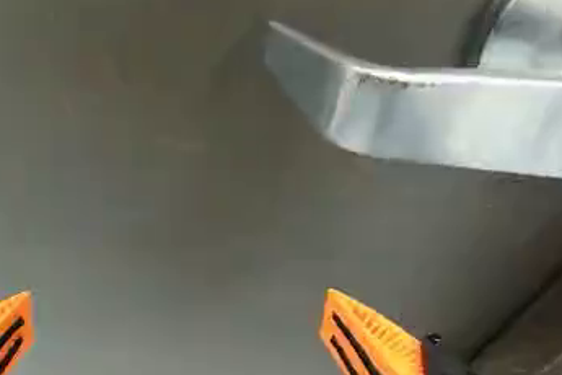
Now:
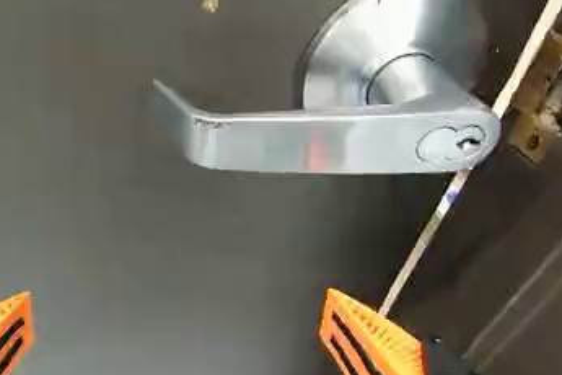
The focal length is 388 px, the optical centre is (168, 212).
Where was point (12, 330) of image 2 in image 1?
on the gripper
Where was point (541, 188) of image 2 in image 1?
out of view
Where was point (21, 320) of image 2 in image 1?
on the gripper
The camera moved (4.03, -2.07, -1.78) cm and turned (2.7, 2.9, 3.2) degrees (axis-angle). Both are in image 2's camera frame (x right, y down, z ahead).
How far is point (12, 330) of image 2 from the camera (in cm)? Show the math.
In image 1: it moves with the camera, so can't triangulate
Depth ≈ 16.8 cm
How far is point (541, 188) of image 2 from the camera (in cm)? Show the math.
In image 1: out of view, so can't triangulate
Depth ≈ 16.5 cm
